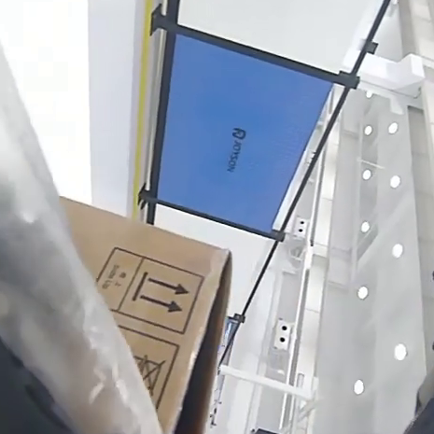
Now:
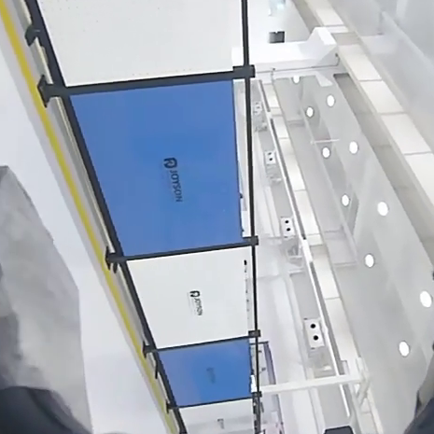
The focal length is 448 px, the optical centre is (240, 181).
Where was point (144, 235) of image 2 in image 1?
[182, 188]
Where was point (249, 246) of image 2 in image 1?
[273, 240]
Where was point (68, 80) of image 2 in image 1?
[181, 19]
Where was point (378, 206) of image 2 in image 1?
[394, 246]
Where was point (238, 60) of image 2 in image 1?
[347, 66]
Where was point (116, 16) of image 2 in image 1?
out of view
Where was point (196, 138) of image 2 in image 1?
[270, 121]
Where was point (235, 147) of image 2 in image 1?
[303, 144]
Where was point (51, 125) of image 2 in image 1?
[148, 53]
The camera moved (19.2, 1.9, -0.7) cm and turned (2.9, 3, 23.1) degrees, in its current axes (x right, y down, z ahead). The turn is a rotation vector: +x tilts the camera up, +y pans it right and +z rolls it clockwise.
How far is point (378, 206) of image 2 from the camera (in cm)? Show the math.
In image 1: (394, 246)
Lens distortion: small
Without the rotation = (394, 246) rotated by (-2.9, -3, -23.1) degrees = (387, 207)
Parallax in x = 387 - 378 = 9 px, too small to triangulate
Depth by eye ~ 723.2 cm
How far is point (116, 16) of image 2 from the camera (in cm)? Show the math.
In image 1: out of view, so can't triangulate
Depth by eye ~ 222.4 cm
